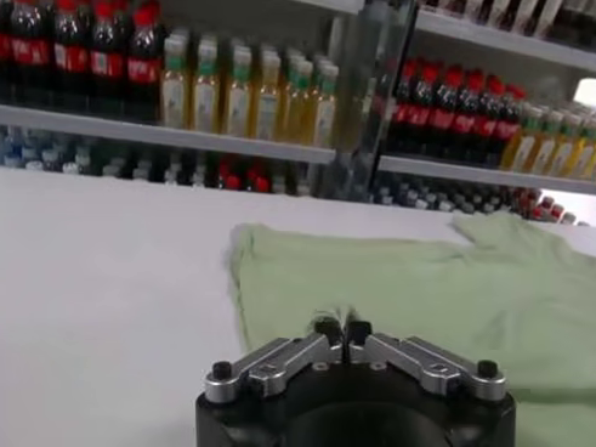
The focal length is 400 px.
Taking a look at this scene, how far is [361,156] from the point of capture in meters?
0.936

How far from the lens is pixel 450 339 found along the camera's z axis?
34.1 cm

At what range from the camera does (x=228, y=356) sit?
27.8 cm

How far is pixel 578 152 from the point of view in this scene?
1121mm

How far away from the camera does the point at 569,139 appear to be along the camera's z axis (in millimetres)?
1098
